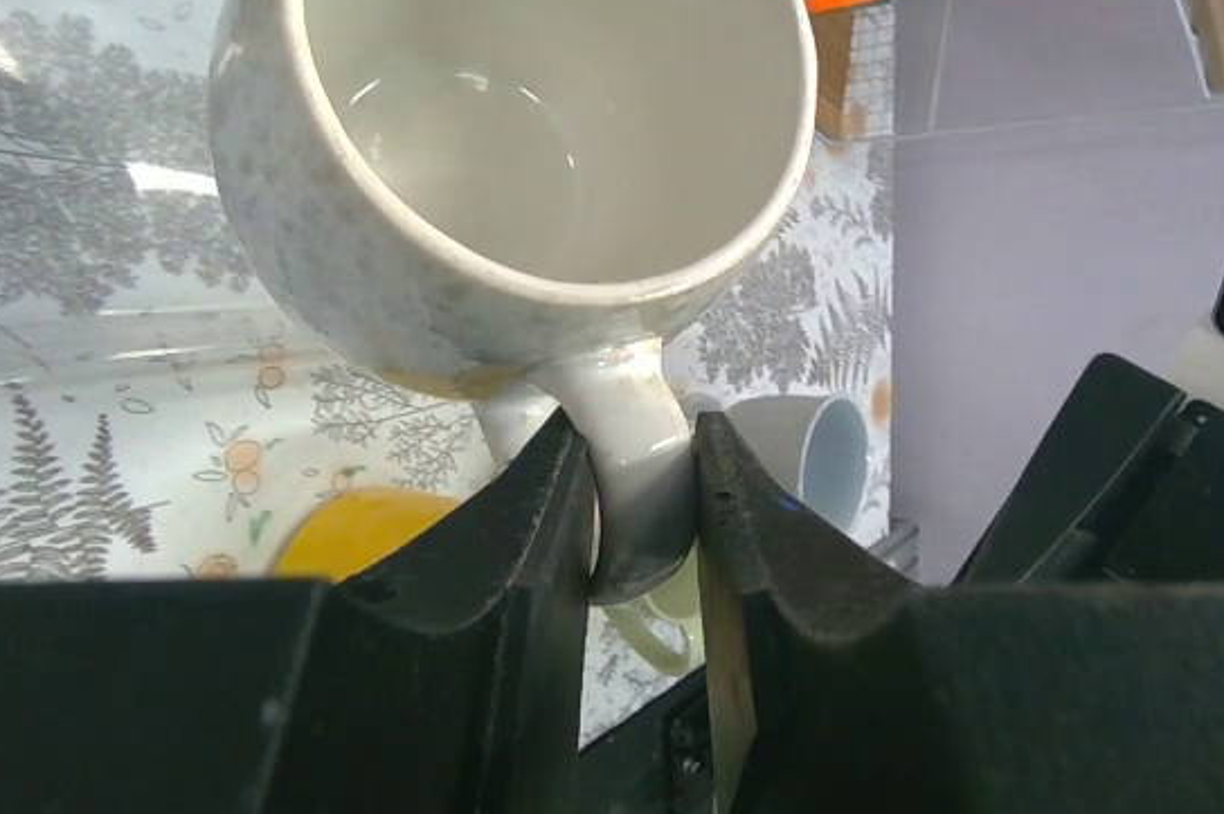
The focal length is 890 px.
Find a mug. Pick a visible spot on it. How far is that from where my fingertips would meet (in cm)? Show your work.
Where the fingertips would meet: at (644, 427), depth ≈ 14.9 cm
Mug: at (514, 37), depth ≈ 16.7 cm
Forward = object depth - fingertip depth = 16.7 - 14.9 = 1.8 cm
Right of the fingertips ≈ -2.5 cm
Down from the fingertips ≈ -7.2 cm
Total distance = √(forward² + right² + down²) = √(1.8² + (-2.5)² + (-7.2)²) = 7.8 cm
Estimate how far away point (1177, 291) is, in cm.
67.2
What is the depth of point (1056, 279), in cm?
72.3
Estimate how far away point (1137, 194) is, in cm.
68.2
